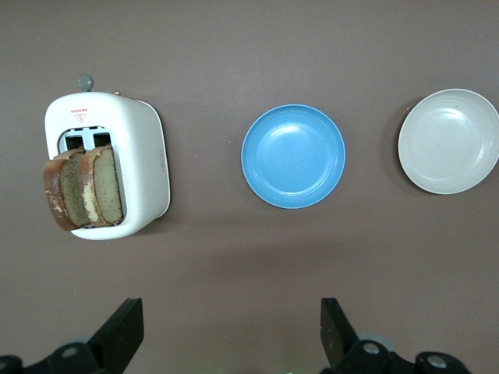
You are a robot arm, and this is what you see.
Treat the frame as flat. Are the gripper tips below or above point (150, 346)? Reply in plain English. In the frame, the gripper tips are above point (150, 346).
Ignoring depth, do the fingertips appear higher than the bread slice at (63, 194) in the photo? No.
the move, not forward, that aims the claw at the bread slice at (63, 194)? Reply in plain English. You'd go 9.2 in to the left and 1.5 in up.
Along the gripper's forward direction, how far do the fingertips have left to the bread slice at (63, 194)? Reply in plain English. Roughly 8.9 in.
